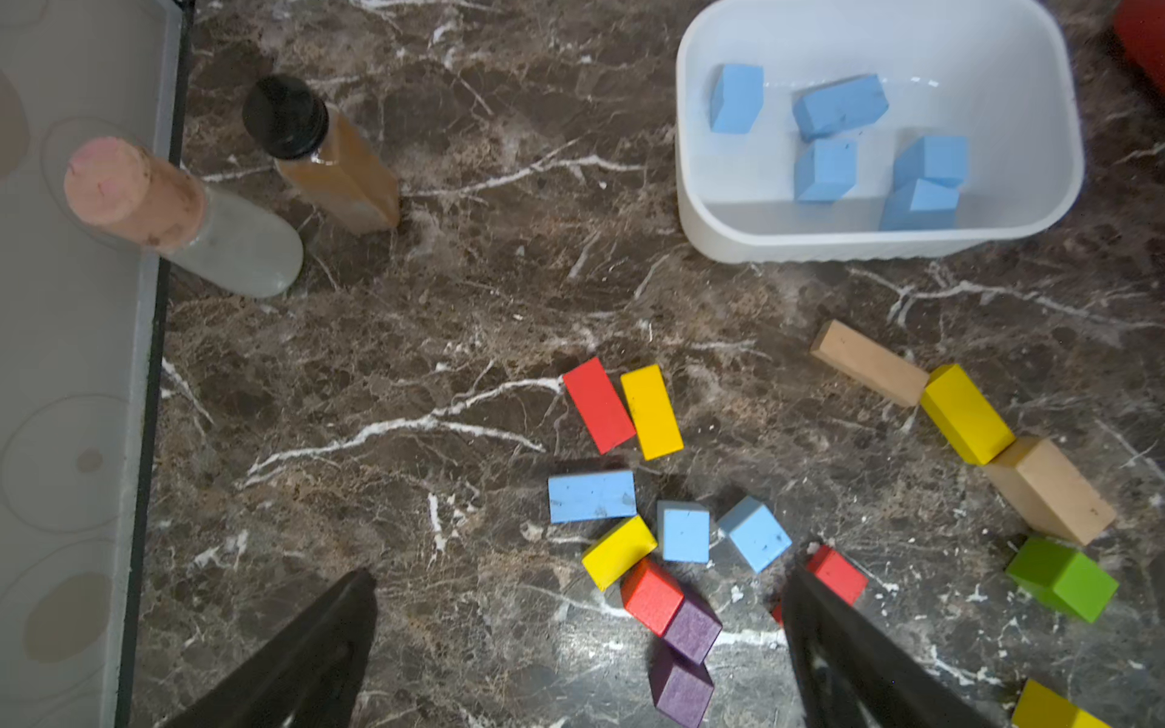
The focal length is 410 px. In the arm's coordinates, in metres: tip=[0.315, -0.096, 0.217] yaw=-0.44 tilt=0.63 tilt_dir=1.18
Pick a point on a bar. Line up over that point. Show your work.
Bar: at (592, 496)
Spot straight below the gripper: (587, 487)
Offset right in the picture ≈ 0.003 m
Offset up in the picture ≈ -0.006 m
Picture right, in the arm's axes = (cos(yaw), sin(yaw)) = (cos(-0.44), sin(-0.44)) = (0.905, -0.426)
Picture up, in the arm's axes = (-sin(yaw), cos(yaw)) = (0.426, 0.905)
Move = offset right * picture right + offset up * picture up = 0.003 * (0.905, -0.426) + (-0.006) * (0.426, 0.905) = (0.000, -0.007) m
New position = tip + move = (0.315, -0.096) + (0.000, -0.007) = (0.315, -0.103) m
Length of the move = sqrt(0.000^2 + (-0.007)^2) = 0.007 m
Lined up before the move (within 0.02 m)? 0.007 < 0.02, so yes
